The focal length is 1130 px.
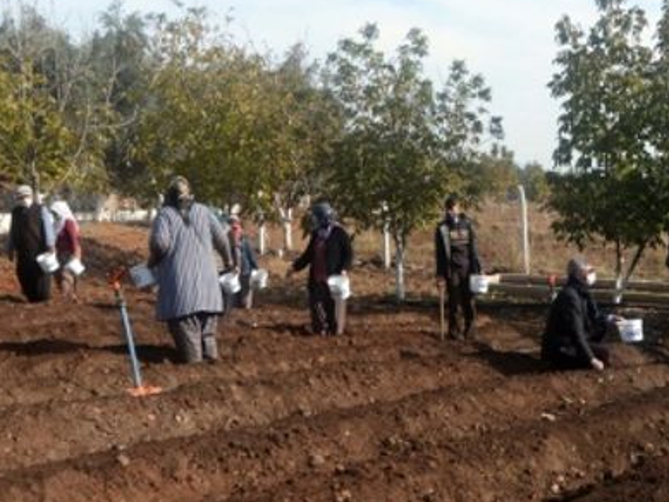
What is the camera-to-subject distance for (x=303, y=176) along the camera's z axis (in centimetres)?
2636

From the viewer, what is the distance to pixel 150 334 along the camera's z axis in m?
12.0

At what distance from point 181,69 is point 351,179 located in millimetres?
11135

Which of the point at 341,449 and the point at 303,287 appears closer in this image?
the point at 341,449

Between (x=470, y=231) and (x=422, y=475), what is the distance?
6.18 meters

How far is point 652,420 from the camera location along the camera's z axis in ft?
26.6

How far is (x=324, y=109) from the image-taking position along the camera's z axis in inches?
922

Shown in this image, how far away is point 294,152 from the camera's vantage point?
24.8m

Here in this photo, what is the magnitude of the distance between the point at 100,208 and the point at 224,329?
2532 centimetres

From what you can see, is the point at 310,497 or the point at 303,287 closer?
the point at 310,497

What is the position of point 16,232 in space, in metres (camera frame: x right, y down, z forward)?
(-3.90, -0.22, 14.25)

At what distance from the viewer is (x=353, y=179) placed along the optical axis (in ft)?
55.7

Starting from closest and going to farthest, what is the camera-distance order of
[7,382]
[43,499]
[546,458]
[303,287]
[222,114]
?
1. [43,499]
2. [546,458]
3. [7,382]
4. [303,287]
5. [222,114]

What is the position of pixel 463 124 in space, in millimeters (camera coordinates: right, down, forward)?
(1925, -1885, 16749)

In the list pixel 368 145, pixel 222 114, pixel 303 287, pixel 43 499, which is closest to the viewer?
pixel 43 499

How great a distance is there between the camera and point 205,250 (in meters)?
9.12

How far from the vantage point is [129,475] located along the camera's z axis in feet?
20.3

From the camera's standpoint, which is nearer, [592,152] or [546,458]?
[546,458]

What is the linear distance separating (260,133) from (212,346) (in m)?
15.4

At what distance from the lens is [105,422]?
24.8 ft

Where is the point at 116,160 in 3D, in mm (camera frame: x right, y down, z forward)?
(-7234, -3001, 38275)

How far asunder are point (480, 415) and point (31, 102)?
57.6 ft

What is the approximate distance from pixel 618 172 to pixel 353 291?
6.49m
